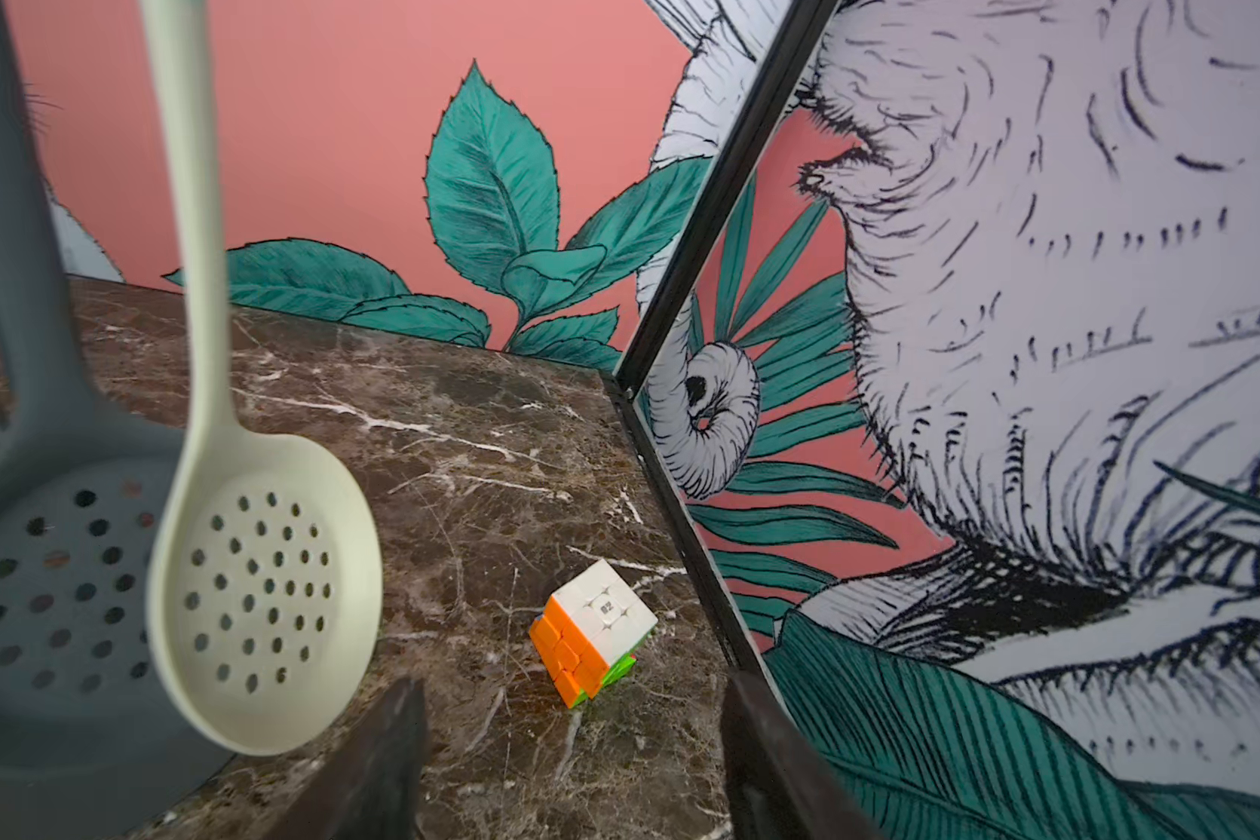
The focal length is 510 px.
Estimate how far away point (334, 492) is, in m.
0.208
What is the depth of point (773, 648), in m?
0.478
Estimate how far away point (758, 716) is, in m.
0.079
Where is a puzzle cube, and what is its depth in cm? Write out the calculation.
Location: (593, 623)
Edges: (545, 664), (639, 598)
Size in pixels = sqrt((639 - 545)^2 + (664 - 598)^2) = 115 px
True size: about 7.6 cm
Distance from the camera = focal length * true size / size in pixels = 510 * 7.6 / 115 = 33.7 cm
